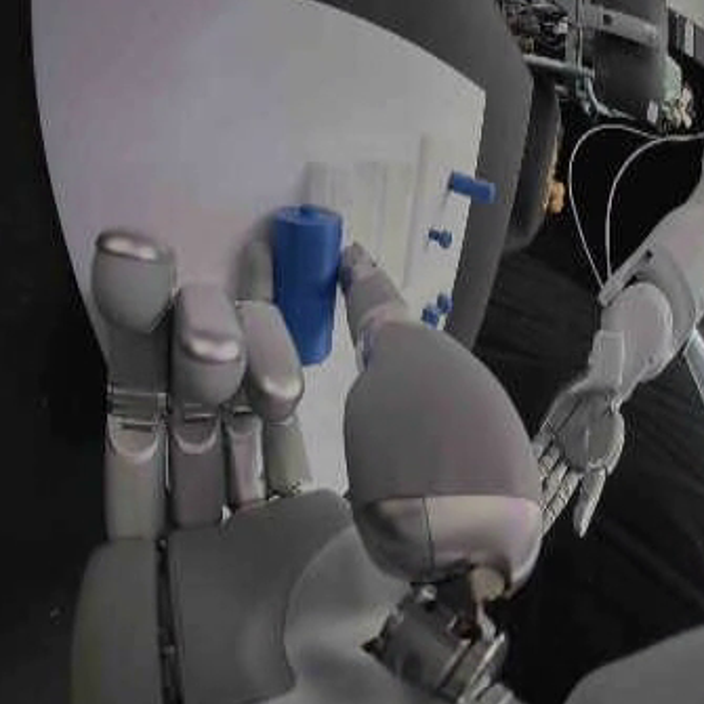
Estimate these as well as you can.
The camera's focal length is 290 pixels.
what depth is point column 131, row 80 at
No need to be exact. 55 millimetres.
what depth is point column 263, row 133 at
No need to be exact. 103 millimetres.
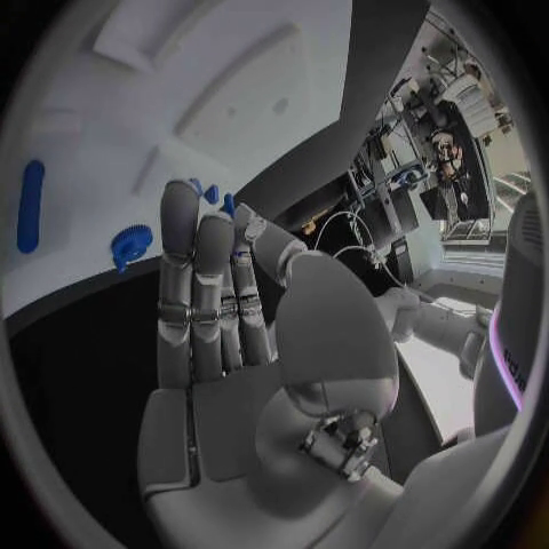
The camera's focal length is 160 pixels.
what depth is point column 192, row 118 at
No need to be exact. 86 millimetres.
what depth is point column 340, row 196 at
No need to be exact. 1200 millimetres.
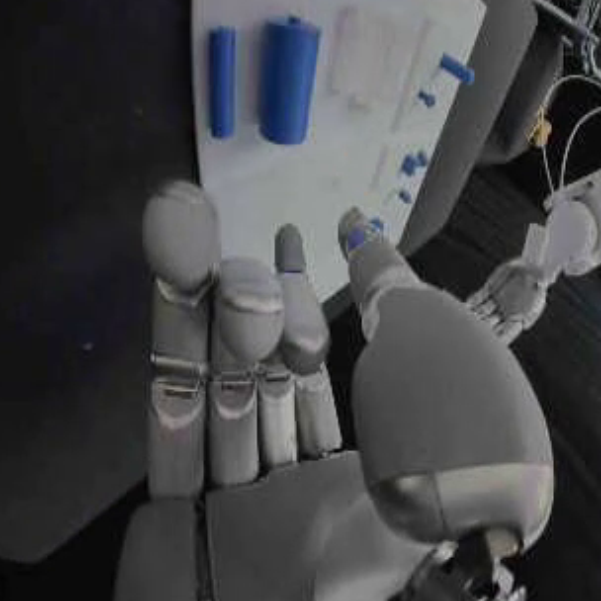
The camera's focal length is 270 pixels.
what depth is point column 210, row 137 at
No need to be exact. 153 millimetres.
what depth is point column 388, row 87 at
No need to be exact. 214 millimetres.
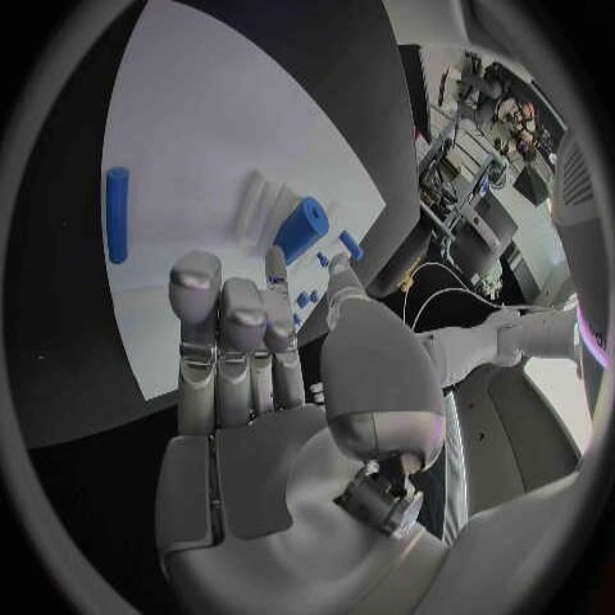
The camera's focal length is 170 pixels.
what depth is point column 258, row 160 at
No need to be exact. 116 millimetres.
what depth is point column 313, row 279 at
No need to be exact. 319 millimetres.
